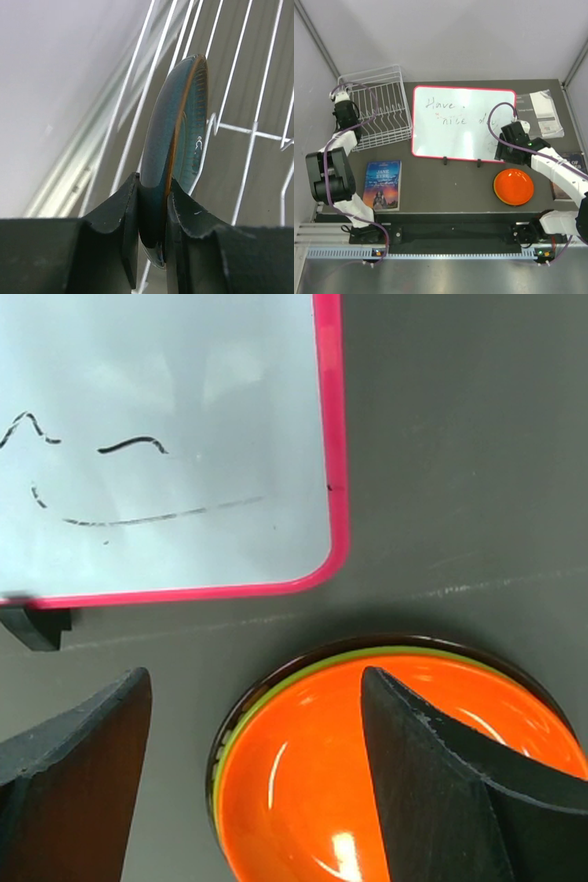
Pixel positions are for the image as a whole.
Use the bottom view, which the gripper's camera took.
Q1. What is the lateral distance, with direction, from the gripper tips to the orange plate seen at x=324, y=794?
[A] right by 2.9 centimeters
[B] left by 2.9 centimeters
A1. A

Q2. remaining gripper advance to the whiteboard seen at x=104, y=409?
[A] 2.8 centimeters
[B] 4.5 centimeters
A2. B

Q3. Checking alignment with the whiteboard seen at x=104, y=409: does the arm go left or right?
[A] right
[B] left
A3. B

